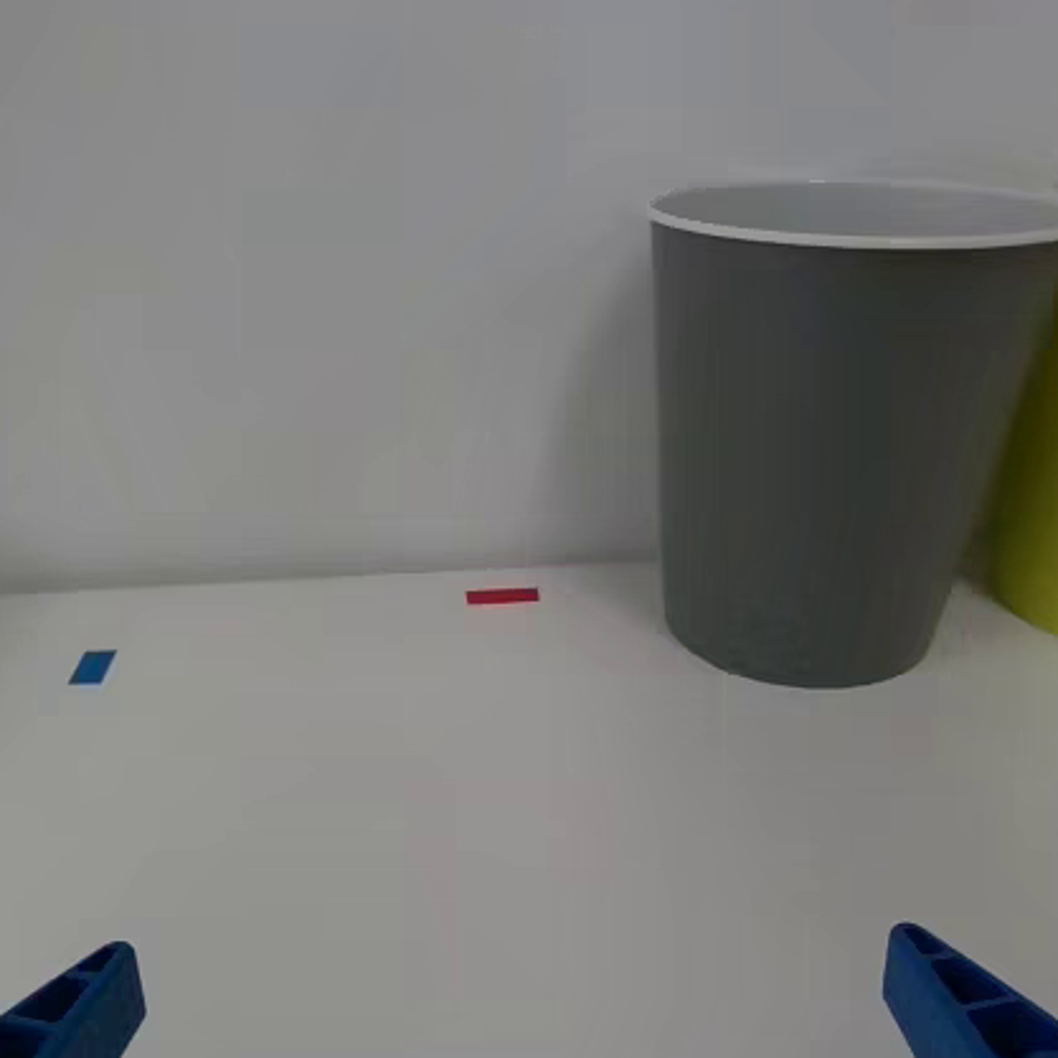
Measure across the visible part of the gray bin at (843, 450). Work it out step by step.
Real size: about 27.8 cm
Edges: (872, 183), (872, 681)
Apparent size = 681 - 183 = 498 px
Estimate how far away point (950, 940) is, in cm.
38.5
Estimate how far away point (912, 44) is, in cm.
52.9
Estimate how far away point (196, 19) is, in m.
0.500
